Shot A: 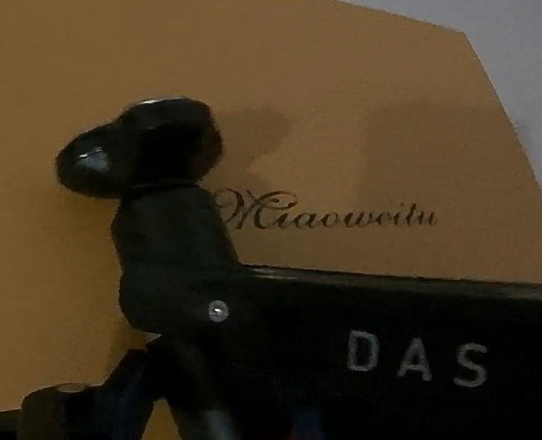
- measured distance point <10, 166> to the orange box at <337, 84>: 143 mm.
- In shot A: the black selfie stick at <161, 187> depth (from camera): 149 mm.
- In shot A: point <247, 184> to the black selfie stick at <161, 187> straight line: 52 mm.
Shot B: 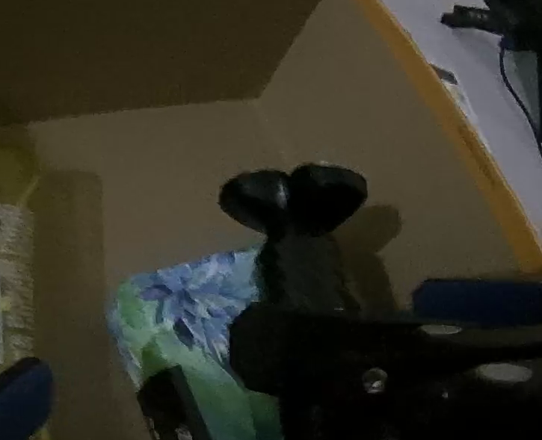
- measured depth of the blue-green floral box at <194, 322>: 191 mm.
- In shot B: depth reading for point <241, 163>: 307 mm.
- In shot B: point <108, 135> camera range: 281 mm.
